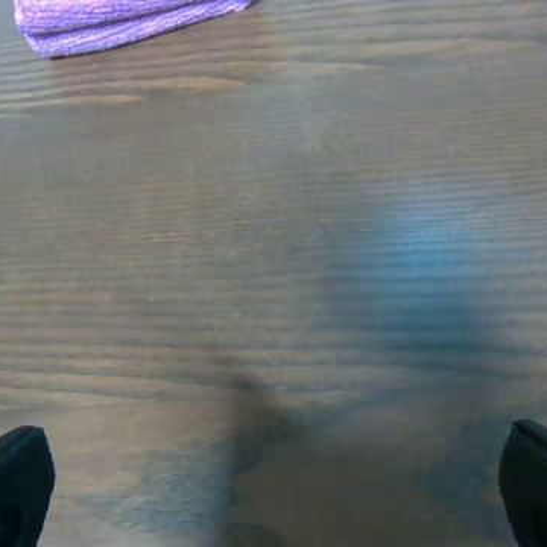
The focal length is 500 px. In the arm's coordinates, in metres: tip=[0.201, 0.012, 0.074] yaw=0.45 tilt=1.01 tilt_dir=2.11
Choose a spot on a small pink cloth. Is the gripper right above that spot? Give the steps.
Small pink cloth: at (72, 28)
Spot straight below the gripper: (297, 503)
Error right in the picture ≈ -0.130 m
Error up in the picture ≈ 0.264 m
Picture right, in the arm's axes = (cos(yaw), sin(yaw)) = (cos(0.45), sin(0.45)) = (0.900, 0.435)
Picture up, in the arm's axes = (-sin(yaw), cos(yaw)) = (-0.435, 0.900)
Move = error right × picture right + error up × picture up = -0.130 × (0.900, 0.435) + 0.264 × (-0.435, 0.900) = (-0.232, 0.181) m
Target = tip + move = (0.201, 0.012) + (-0.232, 0.181) = (-0.031, 0.193) m
Distance to move = √((-0.232)² + 0.181²) = 0.294 m
Lined up (within 0.02 m)? 0.294 ≥ 0.02, so no
